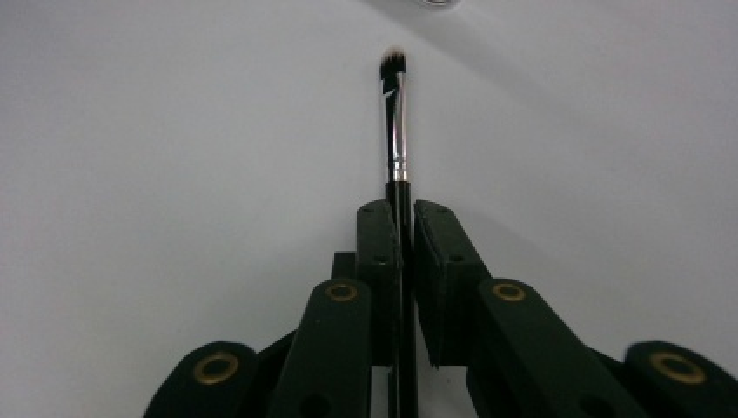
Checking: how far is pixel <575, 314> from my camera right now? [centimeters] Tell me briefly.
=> Somewhere near 10.7 cm.
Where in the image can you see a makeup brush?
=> <395, 131>
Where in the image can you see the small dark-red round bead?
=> I don't see a small dark-red round bead.
